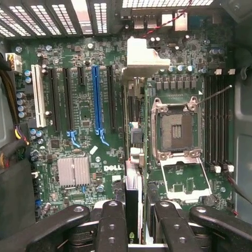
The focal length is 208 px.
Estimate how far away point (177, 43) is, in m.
0.299
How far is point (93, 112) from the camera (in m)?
0.303
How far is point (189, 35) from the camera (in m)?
0.300
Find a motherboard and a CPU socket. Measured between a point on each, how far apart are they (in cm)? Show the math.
Motherboard: pixel (81, 132), depth ≈ 30.5 cm
CPU socket: pixel (173, 128), depth ≈ 31.2 cm
Difference in the image plane ≈ 13.7 cm
Depth difference = 31.2 - 30.5 = 0.7 cm
Total distance = sqrt(difference in the image plane^2 + depth difference^2) = sqrt(13.7^2 + 0.7^2) = 13.7 cm
